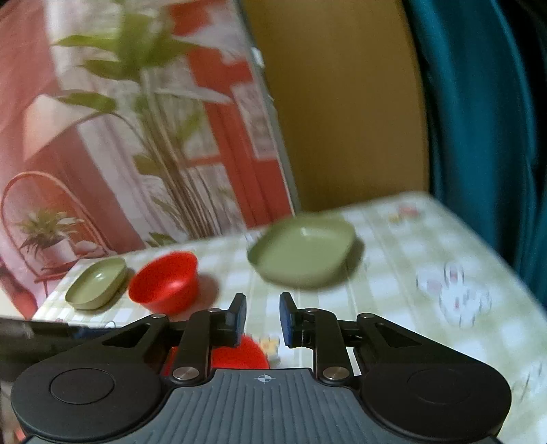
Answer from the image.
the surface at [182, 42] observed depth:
0.345m.
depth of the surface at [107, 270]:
0.495m.
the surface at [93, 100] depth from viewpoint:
0.390m.
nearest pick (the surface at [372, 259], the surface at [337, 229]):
The surface at [372, 259].
